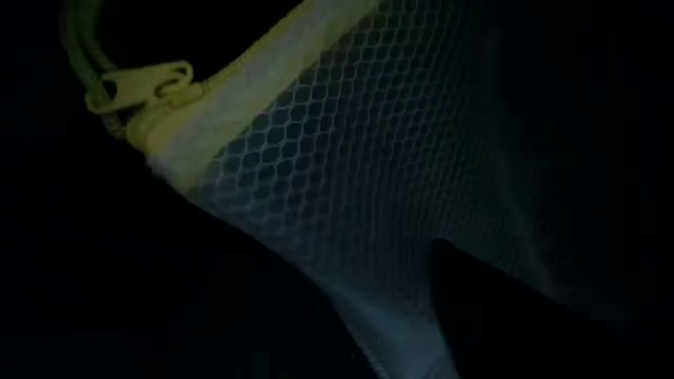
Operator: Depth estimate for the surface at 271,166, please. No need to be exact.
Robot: 8 cm
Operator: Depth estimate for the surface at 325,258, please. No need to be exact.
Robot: 9 cm
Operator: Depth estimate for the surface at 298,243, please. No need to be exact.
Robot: 9 cm
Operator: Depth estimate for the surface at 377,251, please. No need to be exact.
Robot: 10 cm
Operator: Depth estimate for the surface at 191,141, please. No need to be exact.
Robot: 7 cm
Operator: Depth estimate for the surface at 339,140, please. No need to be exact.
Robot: 9 cm
